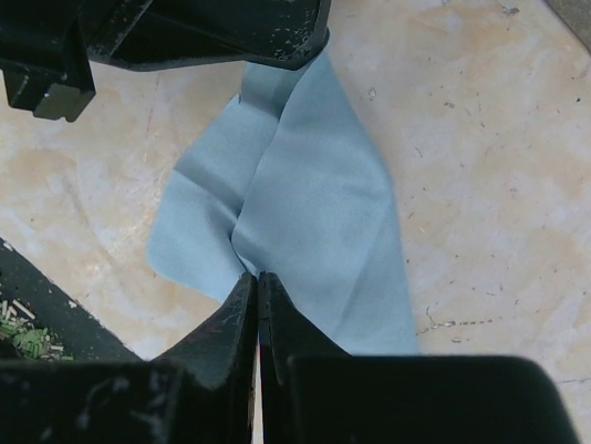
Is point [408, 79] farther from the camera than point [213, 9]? Yes
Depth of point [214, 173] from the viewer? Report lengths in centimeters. 15.5 centimeters
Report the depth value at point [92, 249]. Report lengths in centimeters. 15.7 centimeters
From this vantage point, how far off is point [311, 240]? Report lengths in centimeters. 16.2 centimeters
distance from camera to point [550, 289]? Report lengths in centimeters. 17.6 centimeters
